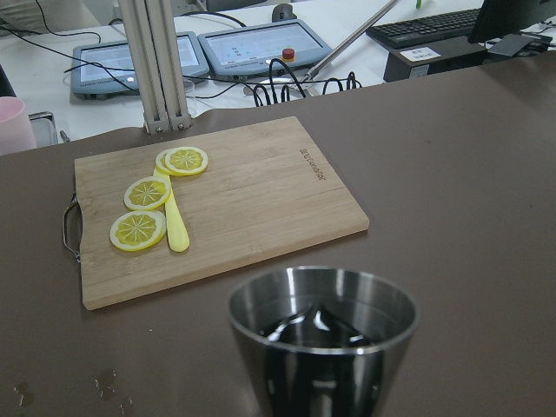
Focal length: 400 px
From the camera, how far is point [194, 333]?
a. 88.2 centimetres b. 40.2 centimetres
b
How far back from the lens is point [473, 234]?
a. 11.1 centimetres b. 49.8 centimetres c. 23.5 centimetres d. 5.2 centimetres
b
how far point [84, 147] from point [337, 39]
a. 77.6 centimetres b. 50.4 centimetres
a
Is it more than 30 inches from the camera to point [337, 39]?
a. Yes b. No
a
